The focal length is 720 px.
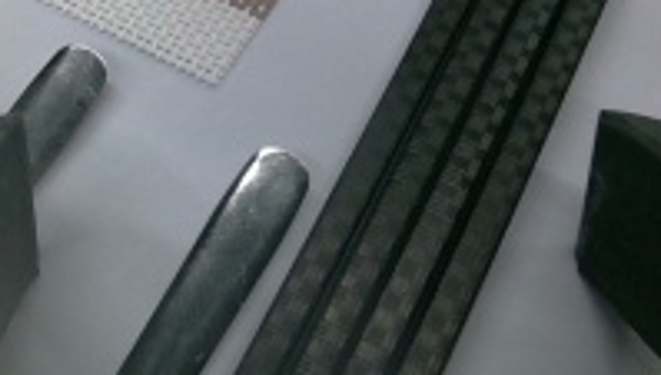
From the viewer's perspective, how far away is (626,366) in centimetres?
10.3

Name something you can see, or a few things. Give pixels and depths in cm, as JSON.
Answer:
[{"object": "spoon handle", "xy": [204, 310], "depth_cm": 9.9}]

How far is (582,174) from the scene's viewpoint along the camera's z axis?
11.3 cm

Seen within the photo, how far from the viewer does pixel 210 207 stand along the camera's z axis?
0.106 m

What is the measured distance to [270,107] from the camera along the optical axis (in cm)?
11.3

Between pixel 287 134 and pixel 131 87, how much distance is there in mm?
26

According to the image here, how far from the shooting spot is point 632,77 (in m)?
0.120

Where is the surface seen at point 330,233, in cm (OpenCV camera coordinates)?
(0.0, 0.6, 10.1)

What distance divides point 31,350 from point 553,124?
80 mm

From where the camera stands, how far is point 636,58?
122mm

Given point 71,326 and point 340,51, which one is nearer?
point 71,326

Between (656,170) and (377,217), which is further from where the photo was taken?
(377,217)

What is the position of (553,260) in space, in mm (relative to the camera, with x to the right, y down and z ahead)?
(31, 10, 108)

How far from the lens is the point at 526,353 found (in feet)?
0.336

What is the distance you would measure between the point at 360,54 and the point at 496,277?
4.0 cm

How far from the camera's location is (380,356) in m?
0.095

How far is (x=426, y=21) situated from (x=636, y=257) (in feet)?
0.162
